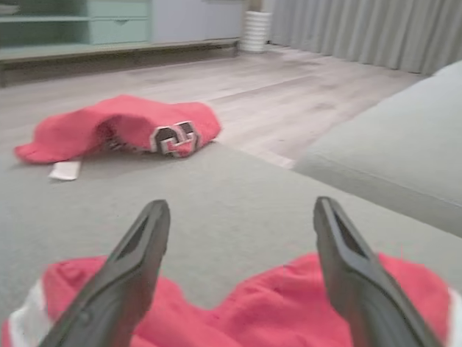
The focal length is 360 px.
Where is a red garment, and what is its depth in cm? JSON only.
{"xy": [136, 123], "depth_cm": 41.5}
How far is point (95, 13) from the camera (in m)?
2.113
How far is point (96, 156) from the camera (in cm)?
44.1
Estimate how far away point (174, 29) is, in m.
2.603
